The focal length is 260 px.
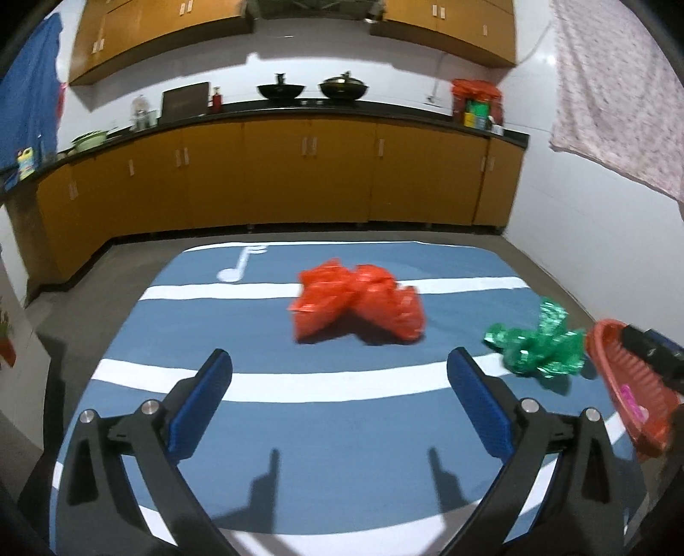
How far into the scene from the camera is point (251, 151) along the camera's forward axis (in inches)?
50.42

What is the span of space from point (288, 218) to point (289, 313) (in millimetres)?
1364

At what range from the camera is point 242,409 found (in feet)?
0.564

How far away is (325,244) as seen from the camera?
1.311 ft

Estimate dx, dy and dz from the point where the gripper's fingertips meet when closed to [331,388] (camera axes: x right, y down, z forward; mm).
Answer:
(-7, 51, 65)

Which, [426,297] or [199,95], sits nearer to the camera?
[426,297]

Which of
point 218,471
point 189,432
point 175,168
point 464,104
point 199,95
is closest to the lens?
point 189,432

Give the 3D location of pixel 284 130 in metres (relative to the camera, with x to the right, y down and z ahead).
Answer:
(-0.306, -0.811, 1.245)

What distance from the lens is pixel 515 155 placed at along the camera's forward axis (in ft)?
4.700

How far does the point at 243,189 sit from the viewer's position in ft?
4.577

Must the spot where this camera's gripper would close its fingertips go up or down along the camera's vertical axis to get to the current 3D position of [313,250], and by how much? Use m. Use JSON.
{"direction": "up", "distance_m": 0.077}

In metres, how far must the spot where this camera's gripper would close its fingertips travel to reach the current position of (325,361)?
0.096

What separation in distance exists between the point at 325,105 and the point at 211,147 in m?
0.698

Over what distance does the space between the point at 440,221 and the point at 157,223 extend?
191.4 centimetres

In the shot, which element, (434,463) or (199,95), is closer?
(434,463)

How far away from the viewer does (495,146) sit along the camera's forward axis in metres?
1.389

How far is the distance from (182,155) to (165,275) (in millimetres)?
1324

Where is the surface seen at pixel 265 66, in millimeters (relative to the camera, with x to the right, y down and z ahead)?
(-547, -1548, 1378)

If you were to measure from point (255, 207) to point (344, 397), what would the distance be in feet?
4.846

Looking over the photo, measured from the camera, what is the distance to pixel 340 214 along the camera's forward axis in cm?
157.7

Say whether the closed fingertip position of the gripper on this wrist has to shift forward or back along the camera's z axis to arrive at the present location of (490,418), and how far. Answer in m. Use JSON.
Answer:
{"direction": "back", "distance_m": 0.064}

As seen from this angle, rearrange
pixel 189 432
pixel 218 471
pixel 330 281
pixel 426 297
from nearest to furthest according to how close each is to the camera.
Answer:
pixel 189 432 < pixel 218 471 < pixel 330 281 < pixel 426 297

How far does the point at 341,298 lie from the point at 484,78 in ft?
8.290

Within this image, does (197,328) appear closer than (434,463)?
No

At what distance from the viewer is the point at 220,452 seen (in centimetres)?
13.8

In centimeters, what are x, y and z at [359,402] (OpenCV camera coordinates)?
(1.4, 9.4, 18.6)

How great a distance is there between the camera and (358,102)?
1.636 metres
